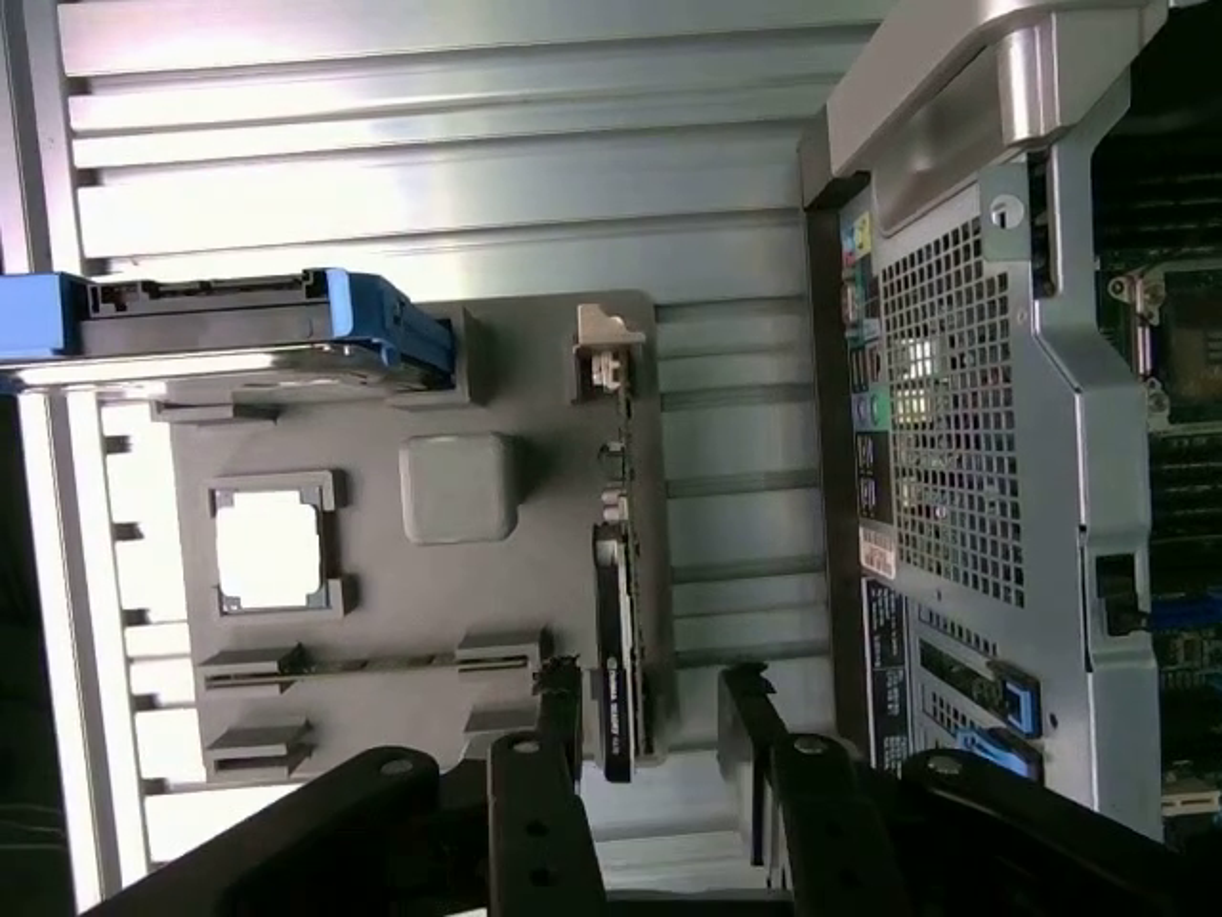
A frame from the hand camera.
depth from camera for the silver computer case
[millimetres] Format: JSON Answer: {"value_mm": 229}
